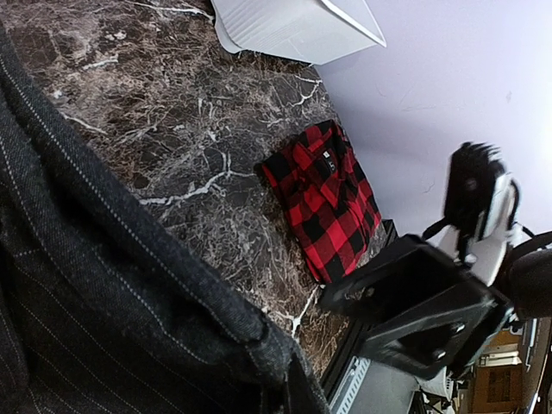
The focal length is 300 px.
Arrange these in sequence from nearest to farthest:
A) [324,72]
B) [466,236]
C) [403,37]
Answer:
[466,236], [403,37], [324,72]

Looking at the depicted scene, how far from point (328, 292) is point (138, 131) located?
23.0 centimetres

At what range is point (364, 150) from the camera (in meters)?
0.727

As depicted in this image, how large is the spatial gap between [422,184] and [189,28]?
631mm

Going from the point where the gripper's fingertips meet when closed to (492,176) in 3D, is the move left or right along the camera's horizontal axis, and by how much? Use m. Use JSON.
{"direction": "right", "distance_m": 0.121}

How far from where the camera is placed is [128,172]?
0.827 ft

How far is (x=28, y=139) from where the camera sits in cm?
7.9

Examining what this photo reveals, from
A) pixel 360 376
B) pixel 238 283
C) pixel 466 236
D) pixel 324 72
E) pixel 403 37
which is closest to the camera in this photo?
pixel 466 236

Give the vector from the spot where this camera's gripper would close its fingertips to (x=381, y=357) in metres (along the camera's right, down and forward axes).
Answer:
(0.057, 0.024, 0.041)

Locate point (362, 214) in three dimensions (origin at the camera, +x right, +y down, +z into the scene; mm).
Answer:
(172, 11, 522)

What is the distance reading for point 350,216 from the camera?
1.569 feet

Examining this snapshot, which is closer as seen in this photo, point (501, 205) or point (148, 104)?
point (501, 205)

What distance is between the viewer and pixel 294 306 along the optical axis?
0.387 meters

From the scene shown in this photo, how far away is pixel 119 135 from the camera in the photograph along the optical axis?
250mm

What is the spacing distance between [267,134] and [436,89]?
0.438 metres

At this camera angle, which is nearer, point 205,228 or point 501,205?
point 501,205

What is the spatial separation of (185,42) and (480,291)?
1.321 feet

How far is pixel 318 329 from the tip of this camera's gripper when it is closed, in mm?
357

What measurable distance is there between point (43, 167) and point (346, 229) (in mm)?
438

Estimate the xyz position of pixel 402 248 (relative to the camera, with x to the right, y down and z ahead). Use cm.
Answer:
(8.8, 2.7, 17.9)

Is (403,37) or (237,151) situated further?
(403,37)

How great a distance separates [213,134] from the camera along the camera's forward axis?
0.342 metres

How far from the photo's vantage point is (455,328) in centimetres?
13.6

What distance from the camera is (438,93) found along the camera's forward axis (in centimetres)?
56.3

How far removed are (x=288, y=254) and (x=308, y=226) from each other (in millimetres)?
49

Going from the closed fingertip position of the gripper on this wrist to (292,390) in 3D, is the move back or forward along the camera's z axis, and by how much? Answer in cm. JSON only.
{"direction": "back", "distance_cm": 2.5}

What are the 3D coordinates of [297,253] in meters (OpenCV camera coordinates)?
(0.041, 0.064, 0.415)
